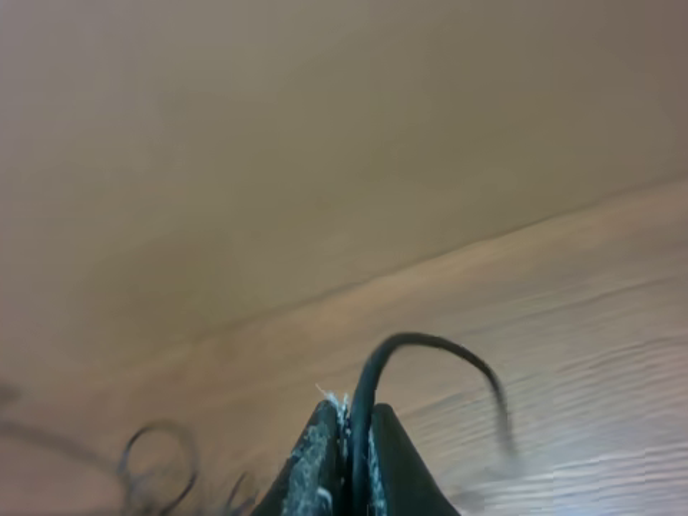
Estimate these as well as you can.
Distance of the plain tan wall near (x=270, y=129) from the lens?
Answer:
63.0 cm, roughly.
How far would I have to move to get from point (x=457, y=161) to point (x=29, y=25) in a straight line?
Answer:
Close to 55.0 cm.
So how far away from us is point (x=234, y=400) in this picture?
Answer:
About 80.4 cm from the camera.
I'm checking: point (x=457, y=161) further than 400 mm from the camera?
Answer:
yes
